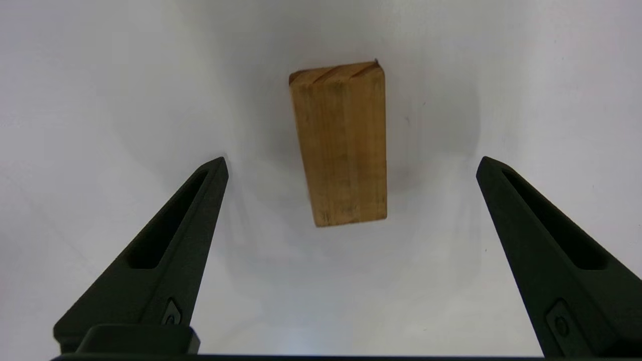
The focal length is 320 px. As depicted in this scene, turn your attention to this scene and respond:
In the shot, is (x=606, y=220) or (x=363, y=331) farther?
(x=363, y=331)

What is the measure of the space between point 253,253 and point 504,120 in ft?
0.575

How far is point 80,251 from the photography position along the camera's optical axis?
20.8 centimetres

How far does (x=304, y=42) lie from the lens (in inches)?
5.86

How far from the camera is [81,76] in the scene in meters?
0.149

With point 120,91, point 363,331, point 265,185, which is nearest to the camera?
point 120,91

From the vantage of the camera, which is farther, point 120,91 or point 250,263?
point 250,263

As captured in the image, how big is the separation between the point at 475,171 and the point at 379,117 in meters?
0.098

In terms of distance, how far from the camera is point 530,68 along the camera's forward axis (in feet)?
0.542

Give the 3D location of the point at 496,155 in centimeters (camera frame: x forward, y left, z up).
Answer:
(19.3, -10.4, 1.6)

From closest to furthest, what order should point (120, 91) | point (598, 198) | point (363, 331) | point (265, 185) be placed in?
point (120, 91), point (265, 185), point (598, 198), point (363, 331)

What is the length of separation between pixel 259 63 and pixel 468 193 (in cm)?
15.0

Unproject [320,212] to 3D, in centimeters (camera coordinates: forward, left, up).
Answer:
(16.0, 0.1, -1.5)

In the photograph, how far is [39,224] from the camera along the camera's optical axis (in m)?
0.193

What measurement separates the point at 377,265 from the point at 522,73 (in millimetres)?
152

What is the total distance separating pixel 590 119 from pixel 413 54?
0.117 meters

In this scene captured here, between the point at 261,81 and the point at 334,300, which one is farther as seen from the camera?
the point at 334,300

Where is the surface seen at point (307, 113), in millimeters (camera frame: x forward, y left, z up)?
(132, 6, 28)

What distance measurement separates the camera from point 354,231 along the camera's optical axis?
0.218m

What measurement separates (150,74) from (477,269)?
0.255 metres

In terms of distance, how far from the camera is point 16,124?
15.9 cm

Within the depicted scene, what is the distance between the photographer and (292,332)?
278 millimetres

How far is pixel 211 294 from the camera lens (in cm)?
24.1
